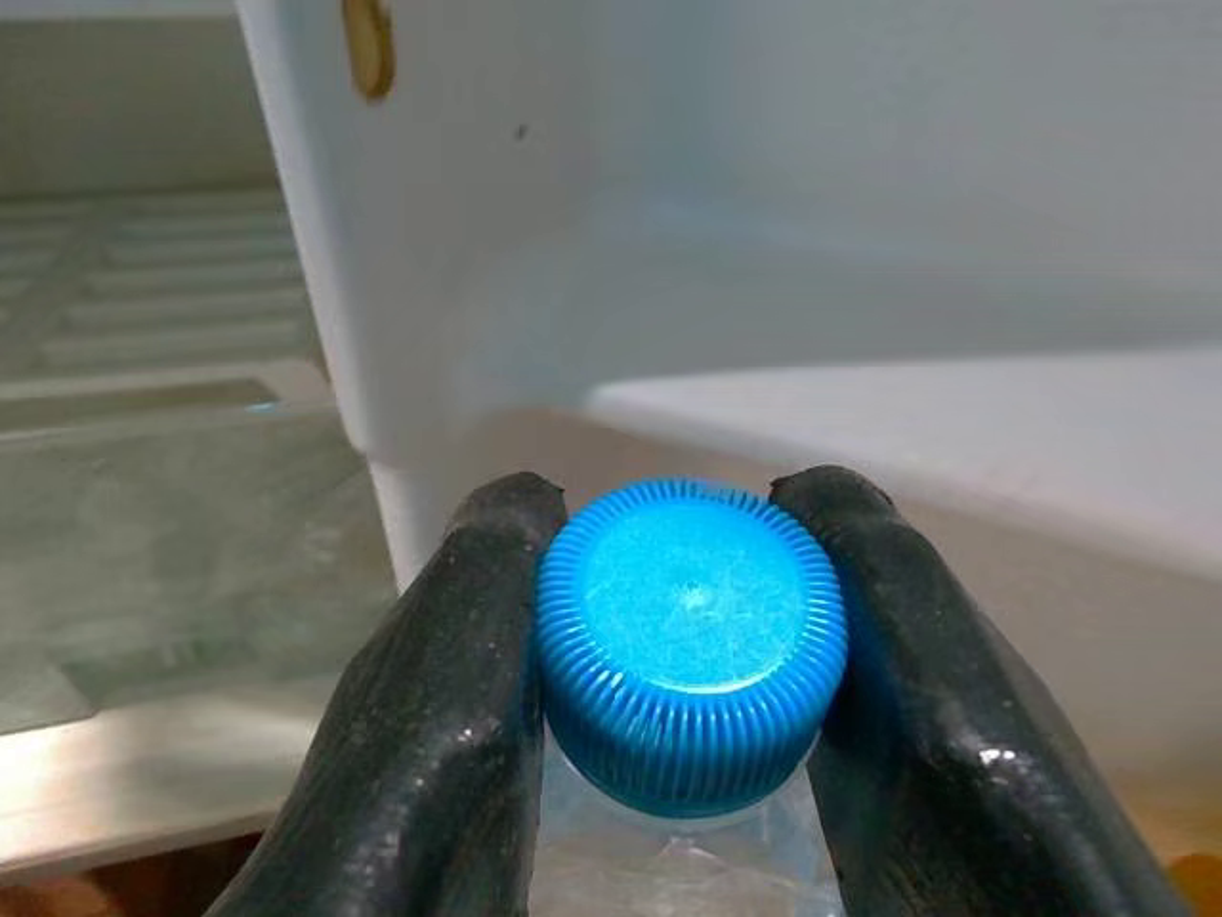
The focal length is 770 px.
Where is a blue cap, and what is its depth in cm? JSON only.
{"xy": [694, 640], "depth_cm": 6.9}
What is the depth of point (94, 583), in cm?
42.9
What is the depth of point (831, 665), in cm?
6.9
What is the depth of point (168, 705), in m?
0.49
